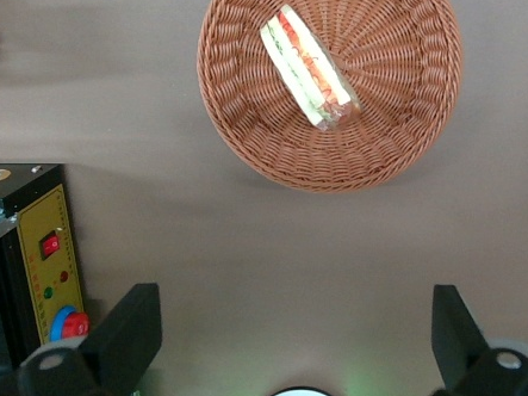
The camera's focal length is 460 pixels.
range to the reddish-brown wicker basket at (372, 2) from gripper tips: 43 cm.
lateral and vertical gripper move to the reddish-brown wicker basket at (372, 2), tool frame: 6 cm right / 15 cm up.
